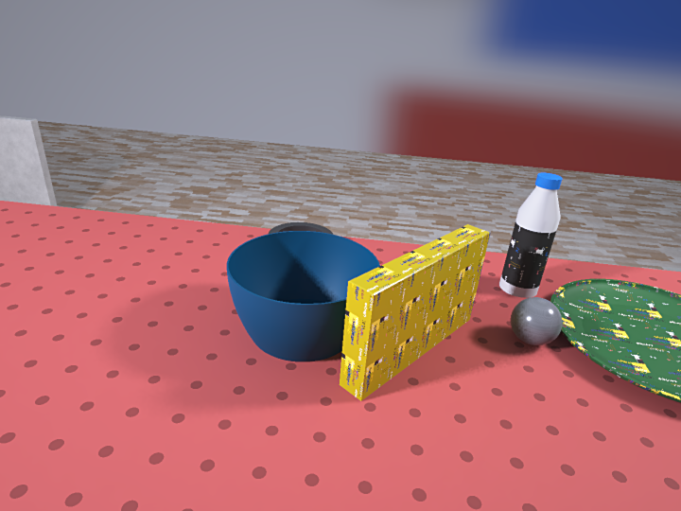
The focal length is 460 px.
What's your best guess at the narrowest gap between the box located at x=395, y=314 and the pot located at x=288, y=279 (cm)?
1.3 cm
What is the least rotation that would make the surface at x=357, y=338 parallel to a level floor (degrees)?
90 degrees
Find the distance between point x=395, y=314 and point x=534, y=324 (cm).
18.9 cm
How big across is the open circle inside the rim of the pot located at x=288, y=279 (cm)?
16.5 cm
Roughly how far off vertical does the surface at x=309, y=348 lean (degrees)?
20 degrees
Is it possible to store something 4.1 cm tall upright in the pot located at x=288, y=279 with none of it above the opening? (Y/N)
Y
